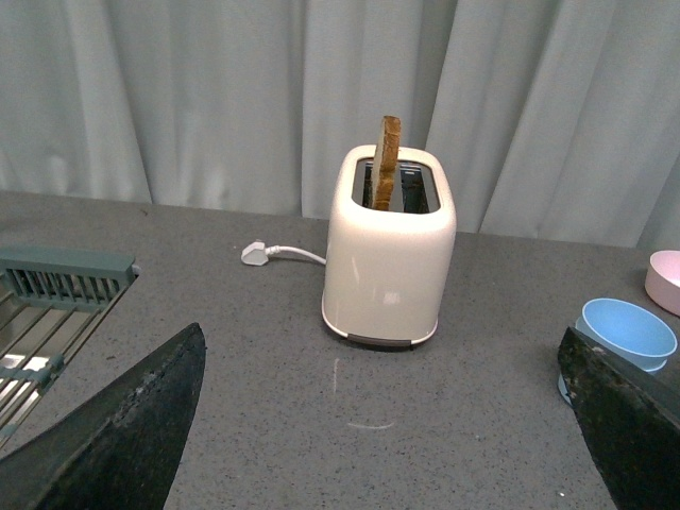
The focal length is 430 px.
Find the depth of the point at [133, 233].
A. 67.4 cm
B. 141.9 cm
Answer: A
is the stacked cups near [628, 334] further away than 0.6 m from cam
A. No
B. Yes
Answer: A
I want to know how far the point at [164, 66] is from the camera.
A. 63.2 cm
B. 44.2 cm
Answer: A
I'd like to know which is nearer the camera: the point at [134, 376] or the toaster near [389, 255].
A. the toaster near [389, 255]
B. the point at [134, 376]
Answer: B
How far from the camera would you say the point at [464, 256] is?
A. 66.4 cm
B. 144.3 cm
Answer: A
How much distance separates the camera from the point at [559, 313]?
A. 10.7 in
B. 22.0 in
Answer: B
